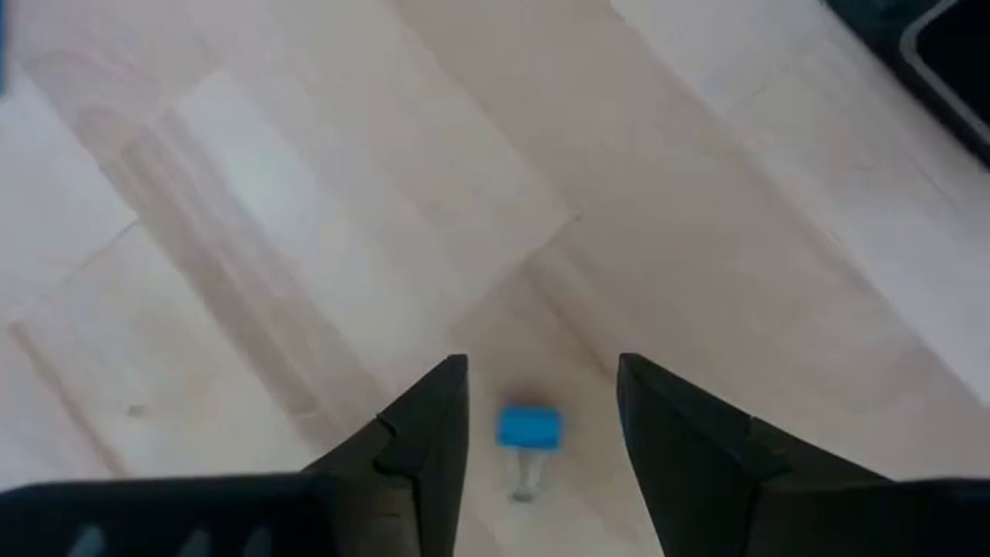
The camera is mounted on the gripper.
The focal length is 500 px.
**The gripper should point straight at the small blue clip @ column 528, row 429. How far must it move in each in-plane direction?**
left 0.3 centimeters / down 2.0 centimeters

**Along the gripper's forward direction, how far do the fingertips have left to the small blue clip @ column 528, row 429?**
0.6 centimeters

